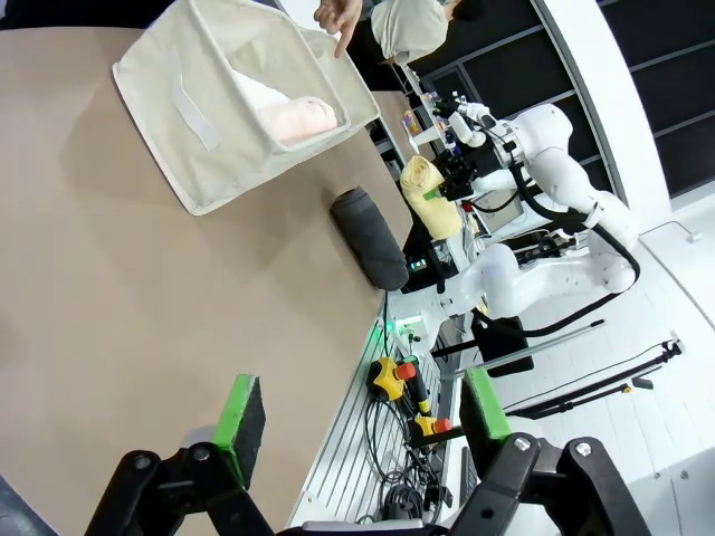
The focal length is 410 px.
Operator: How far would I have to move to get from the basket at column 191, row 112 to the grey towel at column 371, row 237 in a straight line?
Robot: 16.6 inches
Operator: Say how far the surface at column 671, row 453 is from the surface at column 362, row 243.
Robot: The distance is about 90.5 inches.
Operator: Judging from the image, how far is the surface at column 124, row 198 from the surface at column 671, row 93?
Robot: Close to 194.1 inches.
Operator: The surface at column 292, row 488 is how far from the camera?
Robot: The depth is 15.3 inches.
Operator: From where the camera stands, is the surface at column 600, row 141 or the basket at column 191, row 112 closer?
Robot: the basket at column 191, row 112
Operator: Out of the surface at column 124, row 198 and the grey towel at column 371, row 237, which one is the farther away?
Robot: The more distant is the grey towel at column 371, row 237.
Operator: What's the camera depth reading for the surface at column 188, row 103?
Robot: About 14.2 inches.
